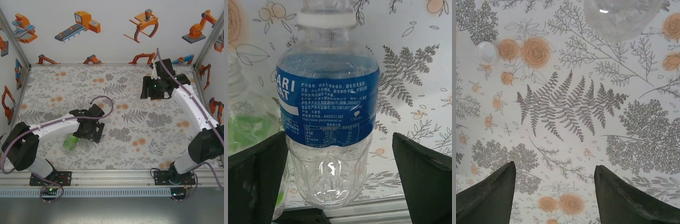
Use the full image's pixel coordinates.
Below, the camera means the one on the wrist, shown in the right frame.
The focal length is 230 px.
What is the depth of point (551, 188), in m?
0.373
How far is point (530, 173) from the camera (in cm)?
37.5
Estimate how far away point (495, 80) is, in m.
0.342
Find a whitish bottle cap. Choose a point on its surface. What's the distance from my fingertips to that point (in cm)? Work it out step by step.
Where the fingertips would meet: at (554, 168), depth: about 14.9 cm
Whitish bottle cap: at (487, 52), depth: about 32.3 cm
Ahead = object depth - fingertip depth = 32.3 - 14.9 = 17.4 cm
Right of the fingertips: about -9.7 cm
Down from the fingertips: about -14.1 cm
Distance = sqrt(ahead^2 + right^2 + down^2) = sqrt(17.4^2 + (-9.7)^2 + (-14.1)^2) = 24.4 cm
